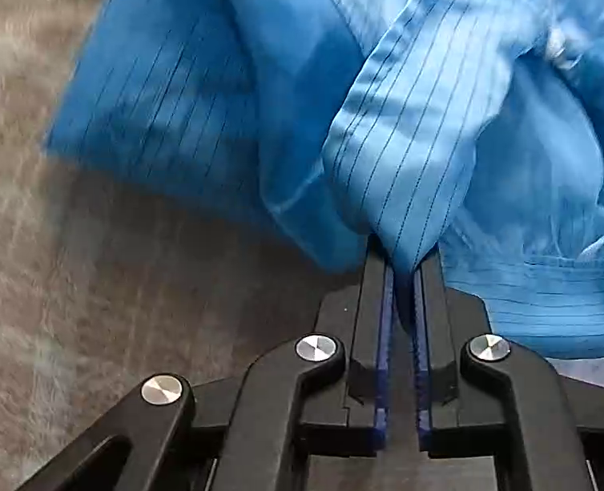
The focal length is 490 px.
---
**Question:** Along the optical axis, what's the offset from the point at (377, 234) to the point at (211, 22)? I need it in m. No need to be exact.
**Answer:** 0.03 m

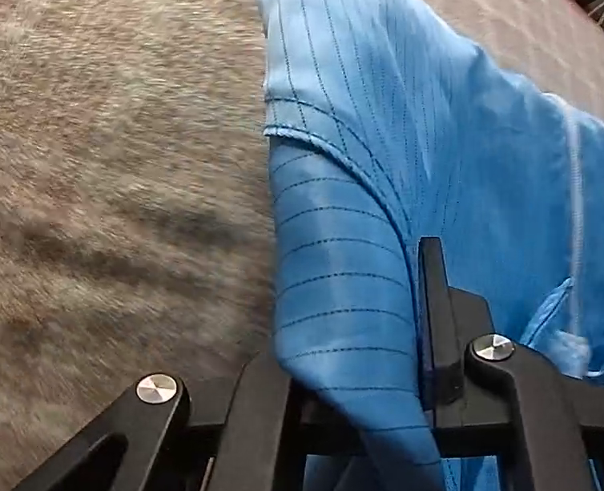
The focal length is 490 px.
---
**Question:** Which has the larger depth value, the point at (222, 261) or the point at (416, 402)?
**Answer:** the point at (222, 261)

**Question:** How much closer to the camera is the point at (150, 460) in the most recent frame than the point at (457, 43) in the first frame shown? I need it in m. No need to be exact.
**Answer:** 0.07 m

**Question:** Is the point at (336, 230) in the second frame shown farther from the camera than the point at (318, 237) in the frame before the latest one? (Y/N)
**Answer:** N

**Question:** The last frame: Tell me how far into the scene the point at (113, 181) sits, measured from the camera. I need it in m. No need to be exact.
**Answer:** 0.15 m

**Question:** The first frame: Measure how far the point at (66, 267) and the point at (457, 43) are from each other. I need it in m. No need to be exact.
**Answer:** 0.14 m

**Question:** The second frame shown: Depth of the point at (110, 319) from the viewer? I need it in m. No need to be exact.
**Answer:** 0.14 m

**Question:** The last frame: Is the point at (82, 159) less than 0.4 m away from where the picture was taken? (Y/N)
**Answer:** Y

